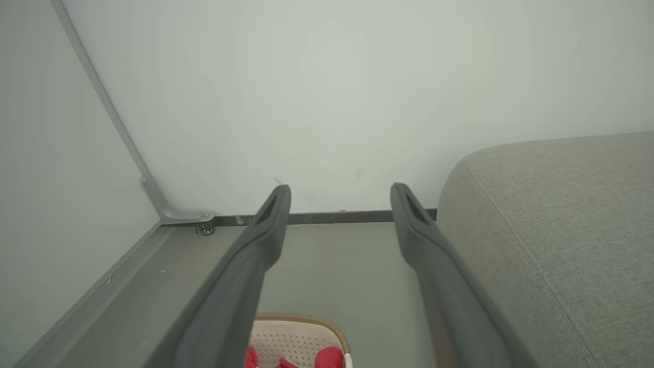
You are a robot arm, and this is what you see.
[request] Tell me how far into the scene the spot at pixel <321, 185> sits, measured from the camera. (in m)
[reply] That's 0.856 m.
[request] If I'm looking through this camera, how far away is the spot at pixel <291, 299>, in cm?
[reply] 69.5 cm or so.
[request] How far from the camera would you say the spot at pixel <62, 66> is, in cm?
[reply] Somewhere near 69.3 cm.
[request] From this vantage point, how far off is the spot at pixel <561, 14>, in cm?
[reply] 50.3 cm, roughly.
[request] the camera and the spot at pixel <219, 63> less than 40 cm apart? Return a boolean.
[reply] false
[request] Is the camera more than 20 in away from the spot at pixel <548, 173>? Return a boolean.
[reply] false
